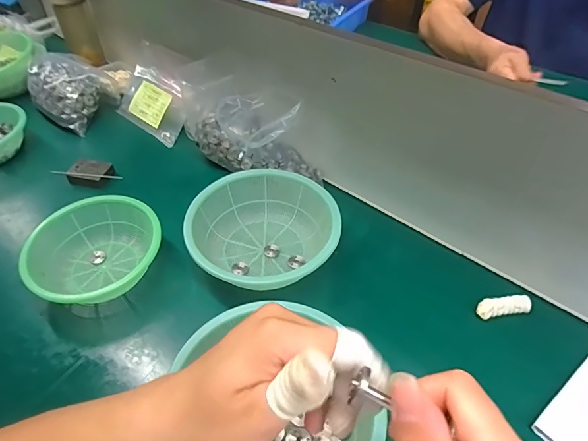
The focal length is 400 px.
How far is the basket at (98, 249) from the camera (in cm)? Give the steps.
Edge pixels: (21, 249), (158, 249)
True span ≈ 17.5 cm
Apparent span = 158 − 21 = 137 px
Depth = focal length × true span / apparent span = 400 × 17.5 / 137 = 51.1 cm
